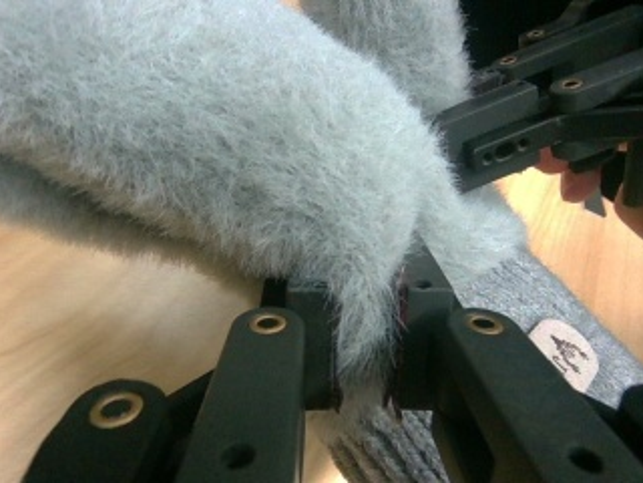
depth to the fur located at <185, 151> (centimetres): 8.1
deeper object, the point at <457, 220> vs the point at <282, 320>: point at <457, 220>
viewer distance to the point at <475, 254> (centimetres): 11.9
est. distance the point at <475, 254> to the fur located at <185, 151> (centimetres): 8.0
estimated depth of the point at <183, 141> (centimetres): 8.0
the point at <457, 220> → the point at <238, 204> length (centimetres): 5.9
